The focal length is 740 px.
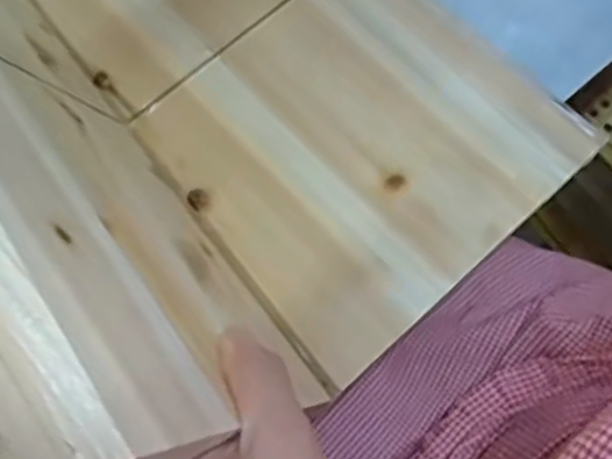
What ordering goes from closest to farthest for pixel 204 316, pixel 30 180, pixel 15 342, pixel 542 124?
pixel 15 342 → pixel 30 180 → pixel 204 316 → pixel 542 124

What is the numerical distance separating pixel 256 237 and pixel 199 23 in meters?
0.145

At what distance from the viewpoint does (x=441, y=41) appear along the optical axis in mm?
452

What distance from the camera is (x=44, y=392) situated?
0.655 ft

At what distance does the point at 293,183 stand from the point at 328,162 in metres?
0.024

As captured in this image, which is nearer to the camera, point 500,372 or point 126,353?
point 126,353

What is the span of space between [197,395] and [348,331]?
0.516 feet

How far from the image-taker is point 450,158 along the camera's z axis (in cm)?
42.9

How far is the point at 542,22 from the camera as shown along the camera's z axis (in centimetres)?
50.7

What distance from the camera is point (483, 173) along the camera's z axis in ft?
1.398

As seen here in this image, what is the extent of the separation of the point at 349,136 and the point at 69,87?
16.0 cm

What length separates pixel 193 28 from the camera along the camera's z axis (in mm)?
457

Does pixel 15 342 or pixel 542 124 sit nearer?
pixel 15 342

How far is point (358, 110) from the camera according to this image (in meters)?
0.438

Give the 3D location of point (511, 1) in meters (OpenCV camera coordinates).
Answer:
(0.147, -0.163, 0.512)

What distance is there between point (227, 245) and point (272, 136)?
2.79 inches

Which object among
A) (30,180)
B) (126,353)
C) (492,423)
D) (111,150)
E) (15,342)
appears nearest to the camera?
(15,342)

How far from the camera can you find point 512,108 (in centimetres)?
43.8

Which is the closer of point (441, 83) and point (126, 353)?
point (126, 353)

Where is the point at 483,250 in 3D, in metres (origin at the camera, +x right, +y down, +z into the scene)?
(0.100, 0.012, 0.414)

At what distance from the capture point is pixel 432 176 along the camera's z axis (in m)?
0.427

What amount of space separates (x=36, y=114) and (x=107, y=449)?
18.3cm

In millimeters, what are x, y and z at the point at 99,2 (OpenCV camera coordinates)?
(-131, -144, 460)
